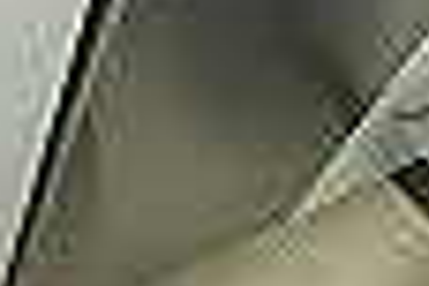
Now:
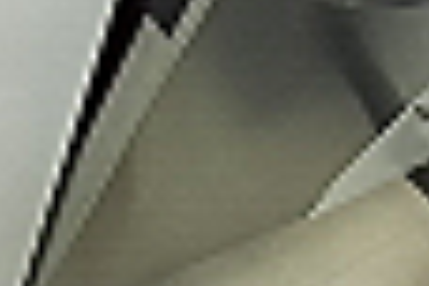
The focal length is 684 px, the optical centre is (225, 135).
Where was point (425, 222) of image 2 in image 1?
[407, 223]
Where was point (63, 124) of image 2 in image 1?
[41, 120]
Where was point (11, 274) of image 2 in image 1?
out of view
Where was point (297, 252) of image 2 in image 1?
[280, 253]
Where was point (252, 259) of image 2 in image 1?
[235, 261]
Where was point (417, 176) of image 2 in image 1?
[401, 177]
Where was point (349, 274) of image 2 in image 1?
[332, 275]
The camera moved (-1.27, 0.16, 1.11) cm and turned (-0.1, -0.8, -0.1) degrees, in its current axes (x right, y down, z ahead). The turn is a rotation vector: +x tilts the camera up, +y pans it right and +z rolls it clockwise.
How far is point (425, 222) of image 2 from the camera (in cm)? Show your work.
Same point in image 1: (407, 223)
Lens distortion: small
With the camera's turn undone = (407, 223) rotated by (0.1, 0.8, 0.1) degrees = (417, 222)
Parallax in x = 417 - 425 = -8 px, too small to triangulate
Estimated depth ≈ 157.3 cm
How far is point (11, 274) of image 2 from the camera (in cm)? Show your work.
Same point in image 1: out of view, so can't triangulate
Estimated depth ≈ 76.4 cm
